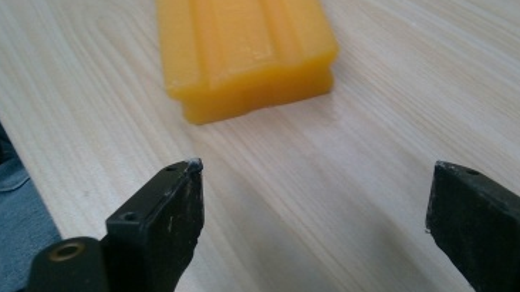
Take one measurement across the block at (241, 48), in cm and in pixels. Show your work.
Physical span ≈ 7.1 cm
Endpoints: (161, 54), (336, 42)
Apparent span = √((336 - 161)² + (54 - 42)²) = 175 px
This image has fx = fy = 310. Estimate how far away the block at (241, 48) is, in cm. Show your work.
Distance = focal length × physical span / apparent span = 310 × 7.1 / 175 = 12.6 cm
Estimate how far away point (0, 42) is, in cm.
18.7
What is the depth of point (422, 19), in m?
0.162
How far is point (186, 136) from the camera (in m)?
0.148
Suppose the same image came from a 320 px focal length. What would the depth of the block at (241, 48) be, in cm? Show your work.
Distance = focal length × physical span / apparent span = 320 × 7.1 / 175 = 13.0 cm
